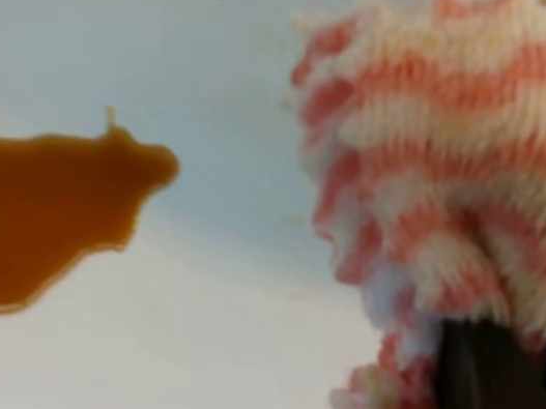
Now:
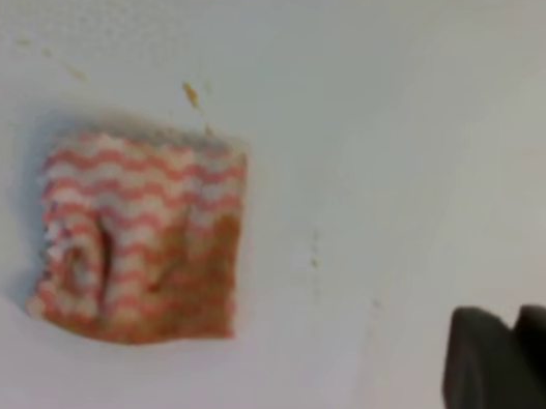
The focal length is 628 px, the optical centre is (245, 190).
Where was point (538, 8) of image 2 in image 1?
out of view
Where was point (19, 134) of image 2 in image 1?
[152, 77]
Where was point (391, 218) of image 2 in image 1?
out of view
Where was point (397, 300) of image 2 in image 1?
out of view
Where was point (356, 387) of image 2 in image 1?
out of view
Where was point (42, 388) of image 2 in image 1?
out of view
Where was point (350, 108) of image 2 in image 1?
out of view
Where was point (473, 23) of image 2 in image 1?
out of view
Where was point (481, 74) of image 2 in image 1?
out of view
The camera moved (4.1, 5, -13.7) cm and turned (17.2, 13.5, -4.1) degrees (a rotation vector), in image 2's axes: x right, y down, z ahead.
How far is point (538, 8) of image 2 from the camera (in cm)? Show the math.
Match in image 1: out of view, so can't triangulate
Depth by eye ~ 40.2 cm
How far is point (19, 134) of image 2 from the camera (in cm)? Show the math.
Match in image 1: (152, 77)
Lens distortion: small
With the camera's turn undone = (152, 77) rotated by (-17.2, -13.5, 4.1) degrees = (-5, 254)
Disparity in y = 254 - 134 = 120 px
Pixels from centre = 254 - 190 = 64 px
Depth = (focal length * move down - pixels from centre * move ahead) / disparity = (628 * 5 - 64 * (-13.7)) / 120 = (3140 - (-876.8)) / 120 = 4016.8 / 120 = 33.5 cm
